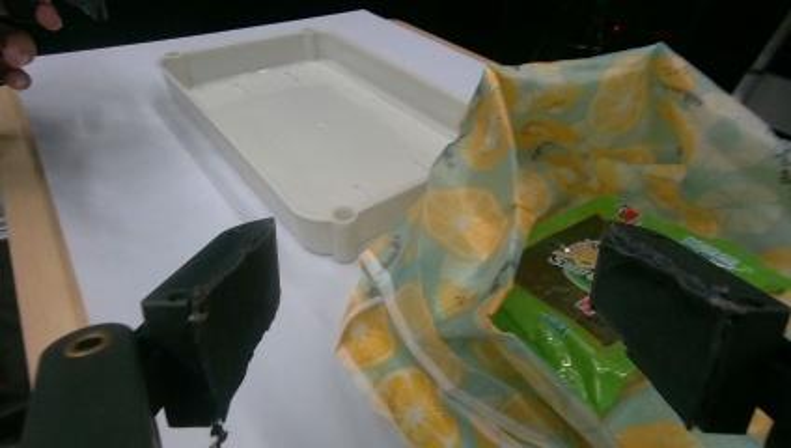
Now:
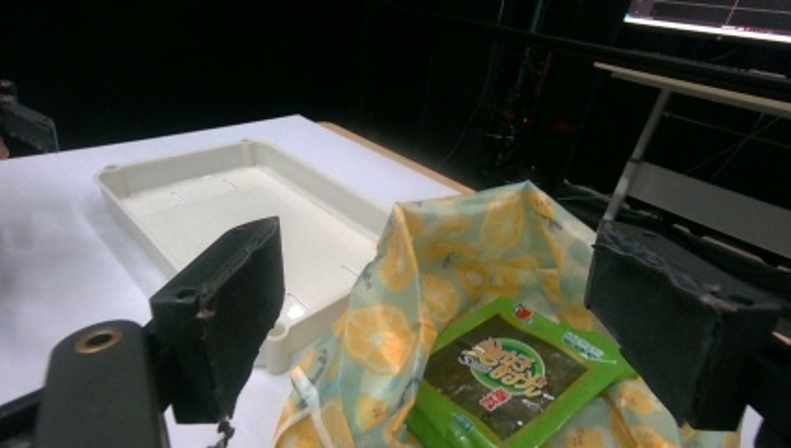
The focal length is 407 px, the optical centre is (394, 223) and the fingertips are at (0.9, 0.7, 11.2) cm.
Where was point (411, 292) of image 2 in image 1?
[505, 169]
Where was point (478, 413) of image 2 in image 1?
[574, 316]
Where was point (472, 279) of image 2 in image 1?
[566, 175]
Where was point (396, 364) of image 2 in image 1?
[483, 251]
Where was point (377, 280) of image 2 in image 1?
[461, 160]
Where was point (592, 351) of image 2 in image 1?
[722, 259]
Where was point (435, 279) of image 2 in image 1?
[523, 171]
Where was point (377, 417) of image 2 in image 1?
[462, 304]
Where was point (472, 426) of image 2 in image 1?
[568, 328]
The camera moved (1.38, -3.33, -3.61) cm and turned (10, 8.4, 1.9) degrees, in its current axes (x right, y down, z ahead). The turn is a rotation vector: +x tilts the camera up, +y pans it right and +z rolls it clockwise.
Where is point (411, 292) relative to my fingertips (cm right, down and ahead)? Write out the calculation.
Same point in image 1: (505, 169)
Lens distortion: small
Corrected for the turn = (505, 169) rotated by (-10, -8.4, -1.9) degrees = (442, 238)
Disparity in y = 238 - 292 = -54 px
Pixels from centre = 238 - 223 = 15 px
Depth = (focal length · move down - pixels from centre · move ahead) / disparity = (407 · (-3.33) - 15 · (-3.61)) / (-54) = (-1355.31 - (-54.15)) / (-54) = -1301.16 / (-54) = 24.1 cm
Right of the camera = (x - centre x) · depth / focal length = (411 - 394) · 24.1 / 407 = 1.0 cm
Down from the camera = (y - centre y) · depth / focal length = (292 - 223) · 24.1 / 407 = 4.1 cm
Offset = (right, down, depth) - fingertips = (1.0, 4.1, 24.1) - (0.9, 0.7, 11.2) = (0.1, 3.4, 12.9) cm
If I closed now, would that point be between the fingertips? no
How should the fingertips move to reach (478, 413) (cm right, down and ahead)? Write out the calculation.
Same point in image 1: (574, 316)
Lens distortion: small
Corrected for the turn = (574, 316) rotated by (-10, -8.4, -1.9) degrees = (518, 382)
Disparity in x = 518 - 478 = 40 px
Pixels from centre = 518 - 394 = 124 px
Depth = (focal length · move right - pixels from centre · move ahead) / disparity = (407 · 1.38 - 124 · (-3.61)) / 40 = (561.66 - (-447.64)) / 40 = 1009.3 / 40 = 25.2 cm
Right of the camera = (x - centre x) · depth / focal length = (478 - 394) · 25.2 / 407 = 5.2 cm
Down from the camera = (y - centre y) · depth / focal length = (413 - 223) · 25.2 / 407 = 11.8 cm
Offset = (right, down, depth) - fingertips = (5.2, 11.8, 25.2) - (0.9, 0.7, 11.2) = (4.3, 11.1, 14.0) cm
If I closed now, would that point be between the fingertips? no
